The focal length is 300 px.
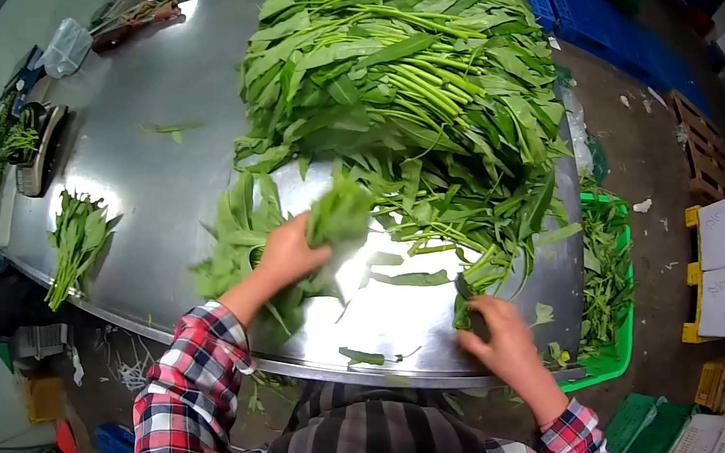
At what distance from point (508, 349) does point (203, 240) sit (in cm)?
53.5

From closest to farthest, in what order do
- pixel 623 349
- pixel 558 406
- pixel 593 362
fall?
1. pixel 558 406
2. pixel 623 349
3. pixel 593 362

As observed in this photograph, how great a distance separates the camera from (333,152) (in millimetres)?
533

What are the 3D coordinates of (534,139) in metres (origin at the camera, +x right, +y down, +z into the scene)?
(0.225, -0.116, 0.338)

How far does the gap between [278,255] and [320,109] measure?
205 mm

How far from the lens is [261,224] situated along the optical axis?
1.657 feet

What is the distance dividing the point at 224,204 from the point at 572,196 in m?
0.65

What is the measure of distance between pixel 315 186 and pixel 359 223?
15.7 cm

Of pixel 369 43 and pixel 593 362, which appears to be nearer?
pixel 369 43

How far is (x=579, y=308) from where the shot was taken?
46.2cm

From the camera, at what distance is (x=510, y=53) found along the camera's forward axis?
1.114 feet

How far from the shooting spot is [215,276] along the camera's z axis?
44.9 cm

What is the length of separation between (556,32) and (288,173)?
6.823ft

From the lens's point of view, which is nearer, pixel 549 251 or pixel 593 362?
pixel 549 251

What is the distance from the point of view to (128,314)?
48.1 cm

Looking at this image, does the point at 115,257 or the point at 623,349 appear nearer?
the point at 115,257

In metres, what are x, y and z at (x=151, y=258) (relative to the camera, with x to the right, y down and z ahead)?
(-0.448, 0.064, 0.521)

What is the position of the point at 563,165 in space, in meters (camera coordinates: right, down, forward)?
(0.418, -0.131, 0.519)

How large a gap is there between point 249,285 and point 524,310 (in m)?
0.45

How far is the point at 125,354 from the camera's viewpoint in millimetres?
1156

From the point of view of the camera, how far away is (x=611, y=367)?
0.62 metres

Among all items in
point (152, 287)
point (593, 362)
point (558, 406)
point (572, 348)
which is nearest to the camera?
point (558, 406)

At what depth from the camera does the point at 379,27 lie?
345 mm
